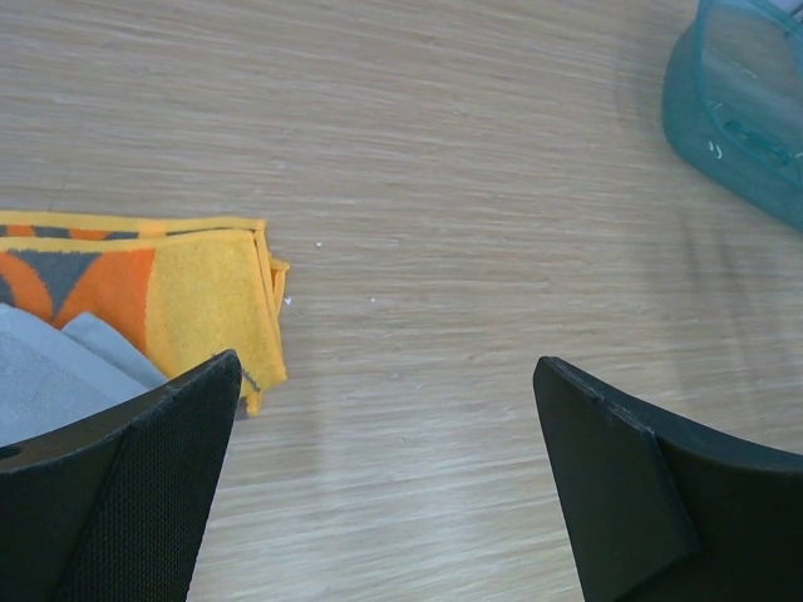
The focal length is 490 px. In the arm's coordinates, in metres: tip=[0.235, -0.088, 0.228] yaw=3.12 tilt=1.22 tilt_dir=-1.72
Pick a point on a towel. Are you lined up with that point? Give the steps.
Towel: at (191, 289)
Where the gripper would land, going straight down: (291, 424)
Offset right in the picture ≈ -0.075 m
Offset up in the picture ≈ 0.084 m
Picture right, in the arm's axes = (cos(yaw), sin(yaw)) = (cos(3.12), sin(3.12)) = (-1.000, 0.022)
Picture up, in the arm's axes = (-sin(yaw), cos(yaw)) = (-0.022, -1.000)
Move = offset right * picture right + offset up * picture up = -0.075 * (-1.000, 0.022) + 0.084 * (-0.022, -1.000) = (0.073, -0.086) m
Target = tip + move = (0.235, -0.088) + (0.073, -0.086) = (0.308, -0.174) m
Length of the move = sqrt(0.073^2 + (-0.086)^2) = 0.113 m
Lined up (within 0.02 m)? 0.113 >= 0.02, so no
